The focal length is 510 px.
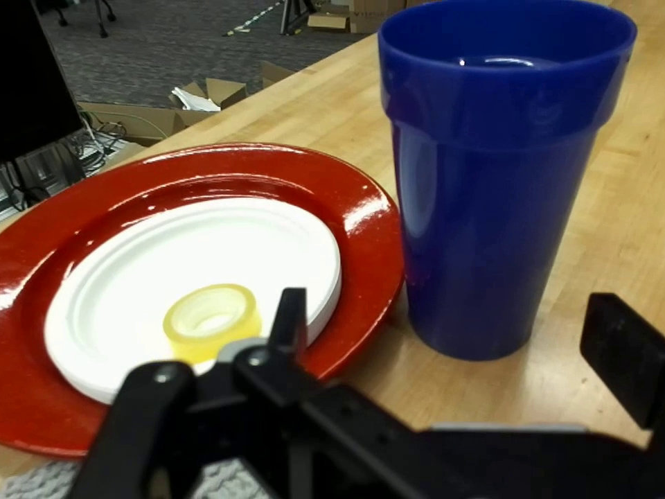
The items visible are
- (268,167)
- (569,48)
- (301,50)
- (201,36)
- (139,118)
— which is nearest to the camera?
(569,48)

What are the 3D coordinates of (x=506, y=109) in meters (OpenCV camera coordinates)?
(0.054, -0.043, 0.155)

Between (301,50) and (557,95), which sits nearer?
(557,95)

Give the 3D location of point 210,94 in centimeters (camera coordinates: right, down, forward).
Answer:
(-65.8, -84.1, 278.7)

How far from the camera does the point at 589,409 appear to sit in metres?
0.222

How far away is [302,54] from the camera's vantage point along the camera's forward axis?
3542 millimetres

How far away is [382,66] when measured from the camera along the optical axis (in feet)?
0.584

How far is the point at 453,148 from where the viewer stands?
17.1 cm

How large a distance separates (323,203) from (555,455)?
10.31 inches

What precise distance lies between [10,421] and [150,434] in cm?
17.0

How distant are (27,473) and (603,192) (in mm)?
377

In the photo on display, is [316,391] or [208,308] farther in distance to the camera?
[208,308]

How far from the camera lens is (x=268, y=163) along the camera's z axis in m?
0.373

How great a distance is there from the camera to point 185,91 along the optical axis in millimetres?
2802

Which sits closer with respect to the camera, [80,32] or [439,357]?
[439,357]

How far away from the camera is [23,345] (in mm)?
257

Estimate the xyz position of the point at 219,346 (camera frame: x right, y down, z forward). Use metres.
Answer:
(-0.052, 0.045, 0.238)

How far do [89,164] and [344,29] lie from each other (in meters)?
2.514

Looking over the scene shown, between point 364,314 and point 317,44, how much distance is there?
3792mm

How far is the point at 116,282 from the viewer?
11.56 inches

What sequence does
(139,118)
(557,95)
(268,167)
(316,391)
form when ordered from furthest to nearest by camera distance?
(139,118)
(268,167)
(557,95)
(316,391)

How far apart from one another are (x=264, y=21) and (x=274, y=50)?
0.875 m

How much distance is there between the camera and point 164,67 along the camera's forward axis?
3567 mm
